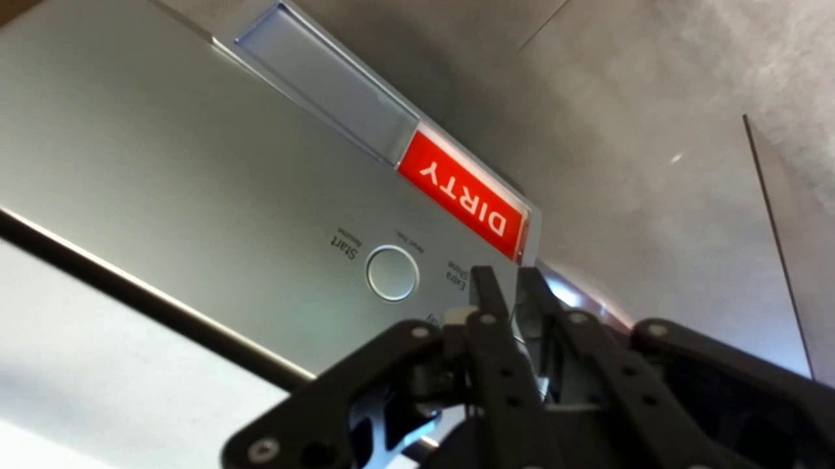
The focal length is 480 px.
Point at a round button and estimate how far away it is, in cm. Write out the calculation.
Position in the image: (392, 273)
Edges: (370, 252), (411, 292)
Size in pixels = sqrt((411 - 370)**2 + (292 - 252)**2) = 57 px
Actual size ~ 2.3 cm
Distance = focal length * actual size / size in pixels = 480 * 2.3 / 57 = 19.4 cm
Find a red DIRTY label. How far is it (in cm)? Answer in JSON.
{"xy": [462, 191], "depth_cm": 24.0}
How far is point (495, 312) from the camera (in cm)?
13.1
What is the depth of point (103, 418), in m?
0.131
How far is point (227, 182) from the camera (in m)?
0.167
